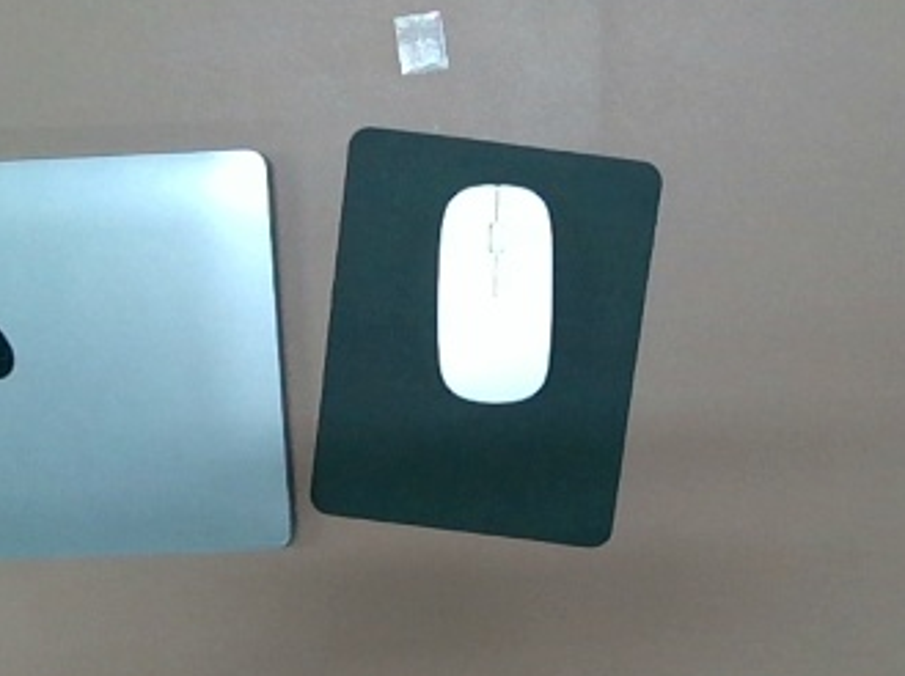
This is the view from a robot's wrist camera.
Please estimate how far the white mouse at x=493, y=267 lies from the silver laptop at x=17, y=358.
25 centimetres
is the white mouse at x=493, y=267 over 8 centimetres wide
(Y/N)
N
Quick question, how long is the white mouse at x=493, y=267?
11 centimetres
